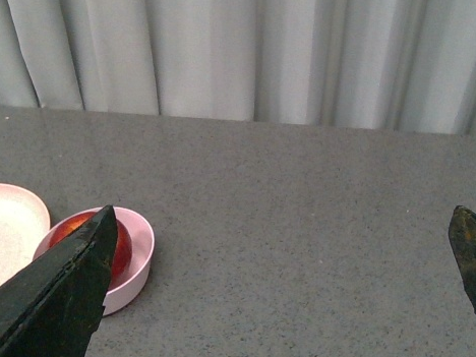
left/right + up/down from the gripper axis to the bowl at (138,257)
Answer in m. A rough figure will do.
0.12 meters to the left, then 0.26 meters down
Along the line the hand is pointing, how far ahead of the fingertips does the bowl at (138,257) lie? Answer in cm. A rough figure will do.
around 22 centimeters
